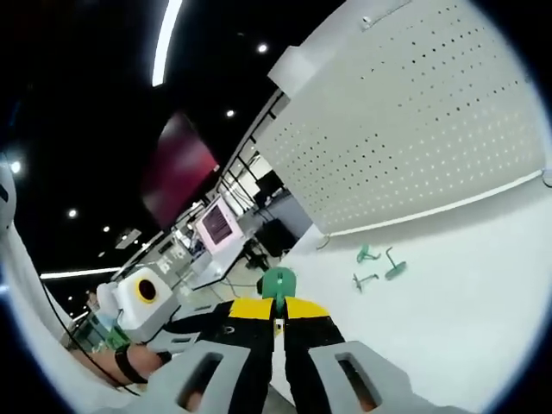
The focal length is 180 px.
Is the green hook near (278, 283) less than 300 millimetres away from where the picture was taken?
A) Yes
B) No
A

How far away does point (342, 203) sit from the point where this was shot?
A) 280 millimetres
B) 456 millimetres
B

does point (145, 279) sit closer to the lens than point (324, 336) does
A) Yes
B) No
B

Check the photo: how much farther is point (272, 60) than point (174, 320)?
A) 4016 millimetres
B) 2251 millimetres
B

